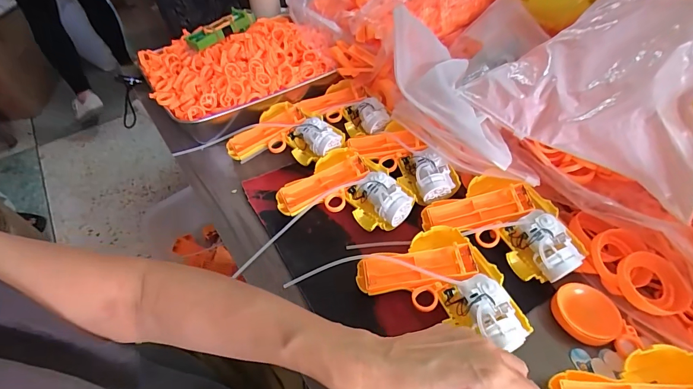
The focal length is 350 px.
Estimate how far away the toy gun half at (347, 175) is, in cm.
42.6
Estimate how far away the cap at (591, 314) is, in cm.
34.6
